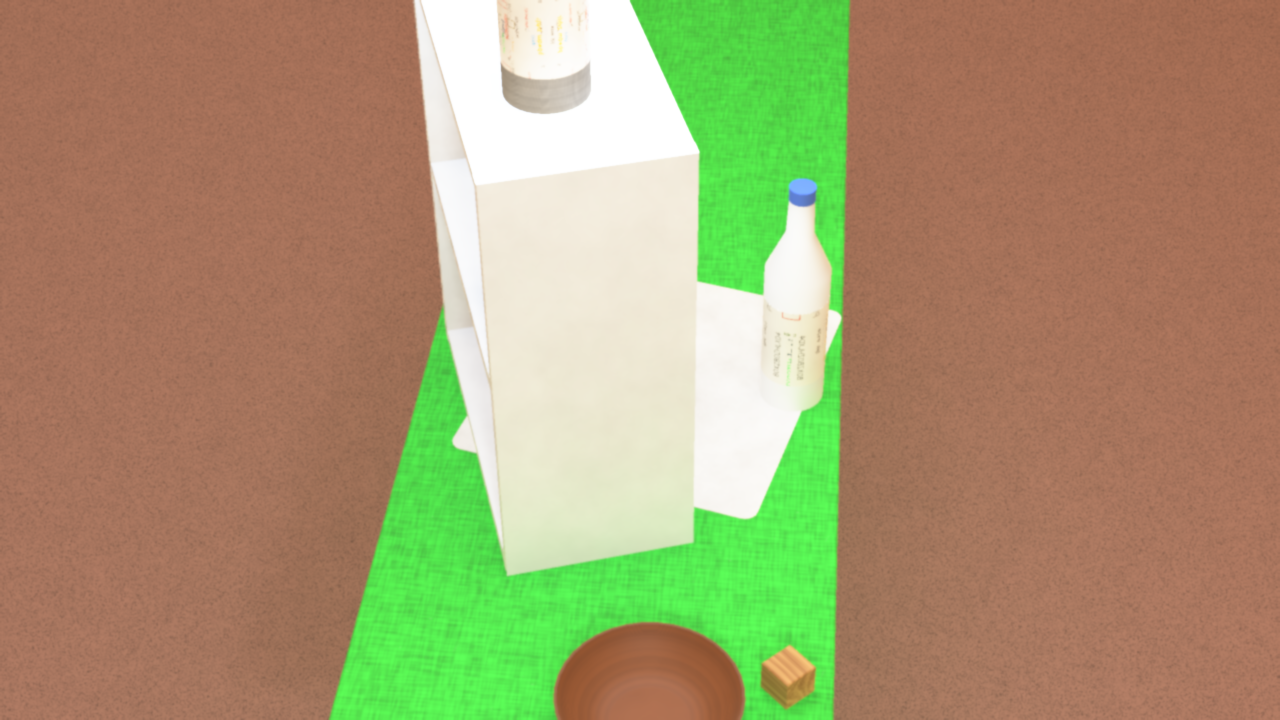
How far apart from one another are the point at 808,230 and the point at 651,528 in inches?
14.75

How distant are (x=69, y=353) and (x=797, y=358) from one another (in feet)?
5.62

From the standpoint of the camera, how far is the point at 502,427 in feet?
6.32

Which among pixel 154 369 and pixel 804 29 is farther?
pixel 154 369

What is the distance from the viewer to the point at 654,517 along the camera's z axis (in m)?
2.06

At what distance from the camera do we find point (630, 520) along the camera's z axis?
2.06 m

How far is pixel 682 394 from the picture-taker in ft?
6.42

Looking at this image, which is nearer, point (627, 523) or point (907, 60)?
point (627, 523)

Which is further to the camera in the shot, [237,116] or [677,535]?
[237,116]

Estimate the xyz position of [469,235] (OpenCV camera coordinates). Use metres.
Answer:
(-0.187, -0.137, 2.088)

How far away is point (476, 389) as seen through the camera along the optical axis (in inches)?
89.56

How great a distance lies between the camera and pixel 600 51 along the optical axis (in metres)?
1.90

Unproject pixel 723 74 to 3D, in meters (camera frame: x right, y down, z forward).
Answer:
(0.124, -0.425, 2.831)

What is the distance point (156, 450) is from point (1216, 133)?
2214 mm

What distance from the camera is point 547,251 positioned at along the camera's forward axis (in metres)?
1.80

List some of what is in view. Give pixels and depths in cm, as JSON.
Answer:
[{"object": "bottle", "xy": [795, 309], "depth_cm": 216.3}]

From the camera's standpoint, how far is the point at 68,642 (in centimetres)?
290.7

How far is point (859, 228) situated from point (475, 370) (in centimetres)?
154.1
